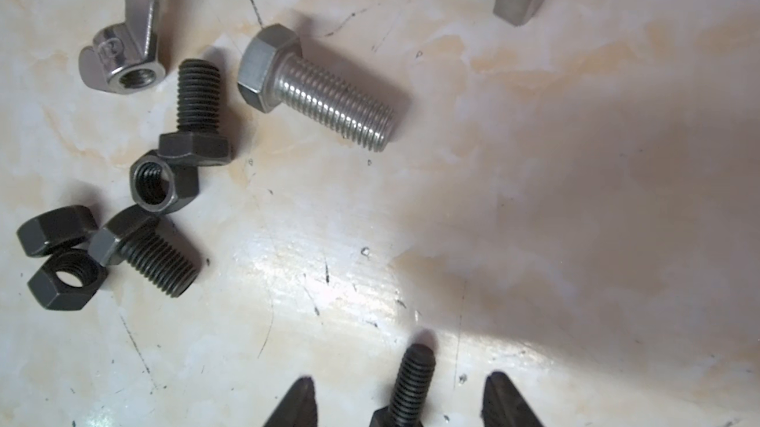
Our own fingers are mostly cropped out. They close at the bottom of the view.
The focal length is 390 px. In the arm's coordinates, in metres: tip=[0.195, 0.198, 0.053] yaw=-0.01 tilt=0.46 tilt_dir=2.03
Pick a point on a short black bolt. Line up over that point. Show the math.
Short black bolt: pixel (402, 408)
Spot straight below the gripper: (434, 325)
Gap right in the picture: about -0.009 m
Gap up in the picture: about -0.024 m
Picture right, in the arm's axes = (cos(yaw), sin(yaw)) = (cos(-0.01), sin(-0.01)) = (1.000, -0.010)
Picture up, in the arm's axes = (-sin(yaw), cos(yaw)) = (0.010, 1.000)
Move = gap right * picture right + gap up * picture up = -0.009 * (1.000, -0.010) + (-0.024) * (0.010, 1.000) = (-0.009, -0.024) m
Goal = tip + move = (0.195, 0.198) + (-0.009, -0.024) = (0.186, 0.174) m
Distance to move = sqrt((-0.009)^2 + (-0.024)^2) = 0.026 m
Lined up already (within 0.02 m)? 0.026 >= 0.02, so no
